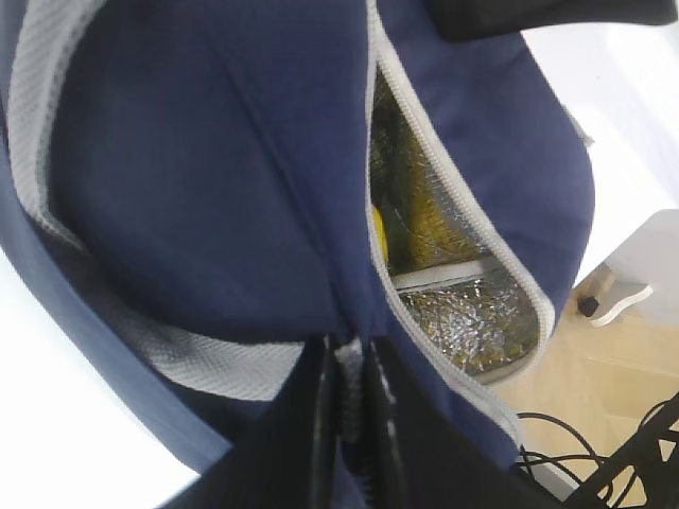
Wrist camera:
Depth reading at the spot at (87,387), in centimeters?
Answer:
24.8
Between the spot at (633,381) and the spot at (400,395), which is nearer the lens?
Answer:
spot at (400,395)
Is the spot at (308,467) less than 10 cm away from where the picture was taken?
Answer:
Yes.
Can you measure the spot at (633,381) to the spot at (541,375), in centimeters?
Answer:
33.9
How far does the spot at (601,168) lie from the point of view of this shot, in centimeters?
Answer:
42.7
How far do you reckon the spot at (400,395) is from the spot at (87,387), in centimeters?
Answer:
20.8
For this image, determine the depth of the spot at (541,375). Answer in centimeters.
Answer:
146.6
